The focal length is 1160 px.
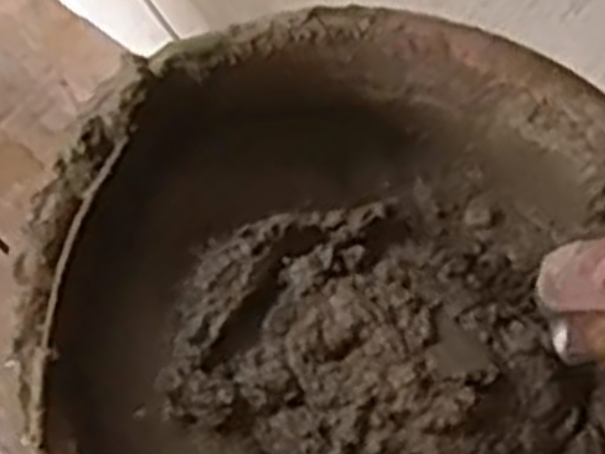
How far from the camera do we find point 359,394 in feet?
1.28

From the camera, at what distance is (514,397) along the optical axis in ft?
1.33

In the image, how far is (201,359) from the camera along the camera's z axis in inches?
15.33

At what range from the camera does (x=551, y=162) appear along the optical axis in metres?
0.46

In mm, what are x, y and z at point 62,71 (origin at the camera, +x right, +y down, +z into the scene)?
(-124, -80, 596)

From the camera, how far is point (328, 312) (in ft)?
1.35

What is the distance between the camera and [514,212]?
1.545 ft

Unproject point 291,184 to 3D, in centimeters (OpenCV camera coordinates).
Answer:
(-0.4, -1.6, 44.3)

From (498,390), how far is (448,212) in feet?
0.30

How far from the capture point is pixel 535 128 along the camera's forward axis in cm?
44.9

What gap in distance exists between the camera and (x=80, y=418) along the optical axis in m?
0.36

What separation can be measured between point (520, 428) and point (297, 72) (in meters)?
0.15

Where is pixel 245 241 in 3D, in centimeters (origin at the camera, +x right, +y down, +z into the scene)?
(-2.0, 0.5, 41.4)

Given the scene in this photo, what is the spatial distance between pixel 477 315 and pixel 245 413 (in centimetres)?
9.5

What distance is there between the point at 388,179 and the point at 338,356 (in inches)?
3.56

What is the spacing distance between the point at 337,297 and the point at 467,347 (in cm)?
4.9

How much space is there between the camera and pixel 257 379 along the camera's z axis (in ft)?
1.28
